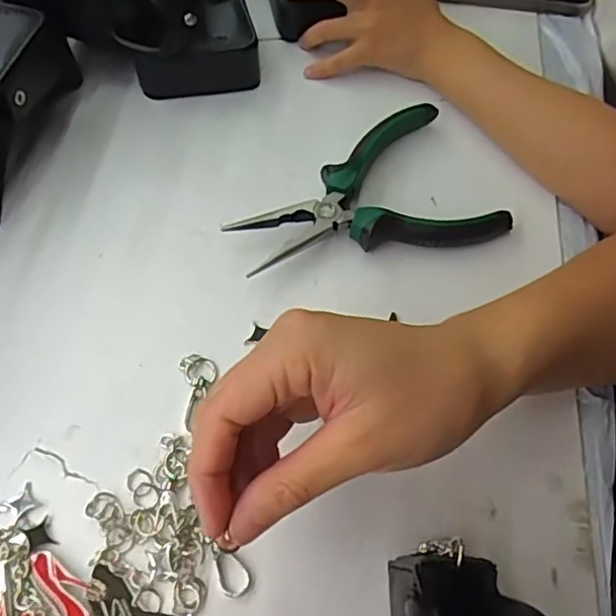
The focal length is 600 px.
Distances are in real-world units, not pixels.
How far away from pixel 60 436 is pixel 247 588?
11.5 centimetres

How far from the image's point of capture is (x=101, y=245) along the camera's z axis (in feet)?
1.13

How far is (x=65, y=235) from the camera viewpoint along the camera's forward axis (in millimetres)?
346

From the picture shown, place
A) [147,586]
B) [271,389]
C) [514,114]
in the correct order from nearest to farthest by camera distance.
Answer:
[271,389] → [147,586] → [514,114]

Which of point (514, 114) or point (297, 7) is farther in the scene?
point (297, 7)

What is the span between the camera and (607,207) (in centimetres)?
34.2

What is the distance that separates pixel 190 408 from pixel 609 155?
0.855 feet

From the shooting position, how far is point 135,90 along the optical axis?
0.39 metres

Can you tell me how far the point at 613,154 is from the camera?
12.72 inches

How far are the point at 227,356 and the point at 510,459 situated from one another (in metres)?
0.15

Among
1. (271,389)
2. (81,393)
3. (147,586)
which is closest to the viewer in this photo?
(271,389)

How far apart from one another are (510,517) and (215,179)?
0.25 m

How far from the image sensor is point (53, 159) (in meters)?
0.37

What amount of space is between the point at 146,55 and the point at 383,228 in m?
0.18

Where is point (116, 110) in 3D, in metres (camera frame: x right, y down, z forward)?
(-0.121, -0.125, 0.384)

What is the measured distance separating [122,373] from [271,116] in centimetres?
19.3

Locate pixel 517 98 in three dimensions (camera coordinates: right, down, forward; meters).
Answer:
(0.121, -0.121, 0.344)

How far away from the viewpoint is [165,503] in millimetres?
278

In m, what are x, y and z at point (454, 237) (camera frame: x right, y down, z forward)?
(0.083, -0.040, 0.339)

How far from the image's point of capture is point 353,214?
1.109 feet

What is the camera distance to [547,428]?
0.991 ft

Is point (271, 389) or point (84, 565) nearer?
point (271, 389)

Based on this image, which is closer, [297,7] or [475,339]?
[475,339]
